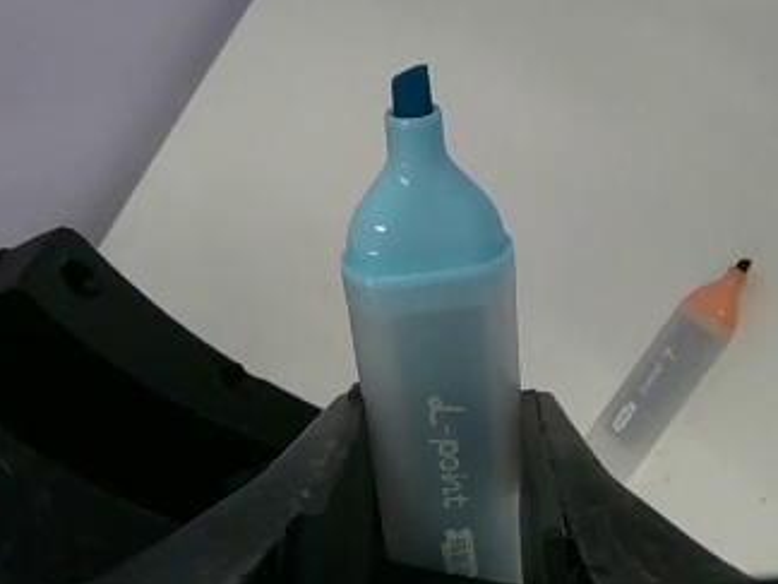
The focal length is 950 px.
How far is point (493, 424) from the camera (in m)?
0.138
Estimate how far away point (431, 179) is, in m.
0.124
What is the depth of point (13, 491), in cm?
12.4
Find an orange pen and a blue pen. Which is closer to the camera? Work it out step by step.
Orange pen: at (687, 344), depth ~ 35.8 cm
Blue pen: at (426, 263), depth ~ 12.6 cm
Compare the depths: 12.6 < 35.8
Answer: blue pen
